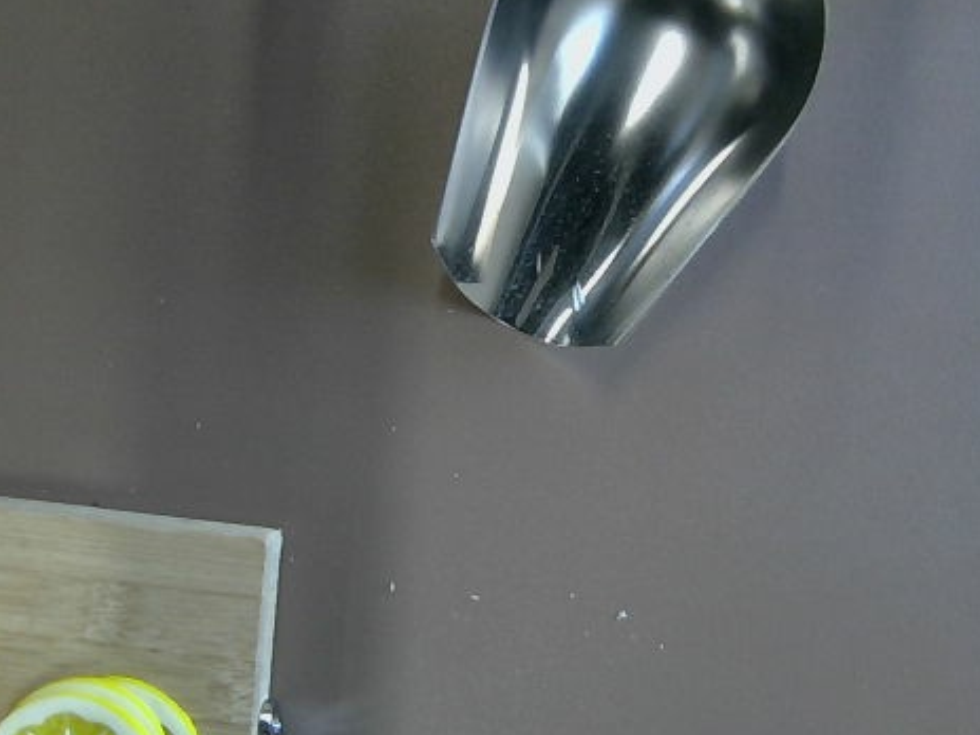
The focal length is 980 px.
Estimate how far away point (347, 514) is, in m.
0.339
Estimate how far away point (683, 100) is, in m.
0.303
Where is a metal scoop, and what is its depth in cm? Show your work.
Position in the image: (628, 112)
Opposite edges: (474, 72), (771, 157)
Apparent size = √((771 − 474)² + (157 − 72)²) = 309 px
True size ≈ 9.3 cm
Depth = focal length × true size / apparent size = 980 × 9.3 / 309 = 29.5 cm
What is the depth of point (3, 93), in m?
0.328
